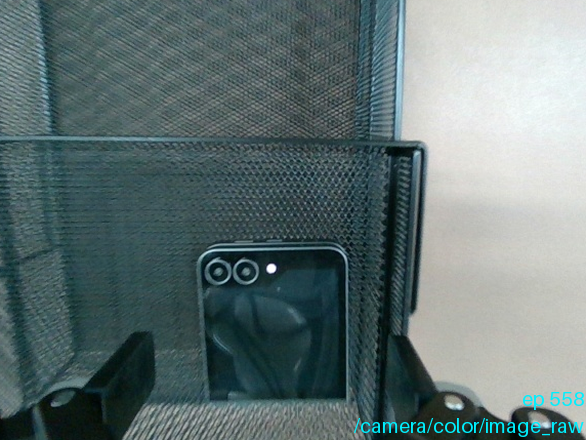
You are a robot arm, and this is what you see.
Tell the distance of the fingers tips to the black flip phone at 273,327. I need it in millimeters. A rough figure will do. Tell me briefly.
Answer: Around 127 millimeters, I'd say.
